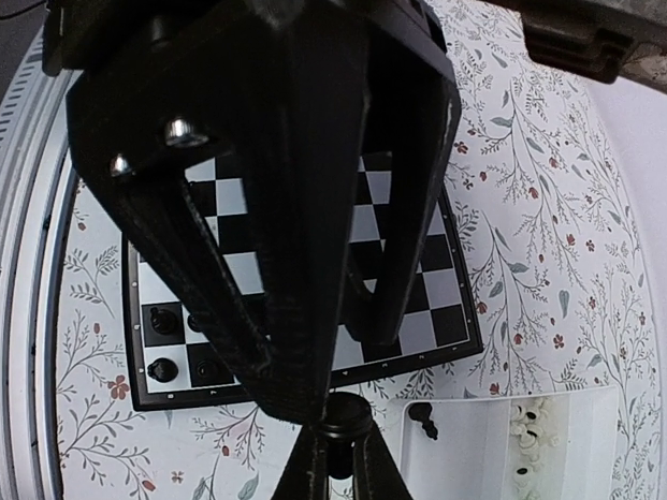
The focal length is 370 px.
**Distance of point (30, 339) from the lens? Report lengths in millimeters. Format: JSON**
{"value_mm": 222}

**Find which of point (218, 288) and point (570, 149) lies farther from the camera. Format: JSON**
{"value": "point (570, 149)"}

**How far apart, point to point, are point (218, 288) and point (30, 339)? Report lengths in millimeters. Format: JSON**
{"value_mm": 275}

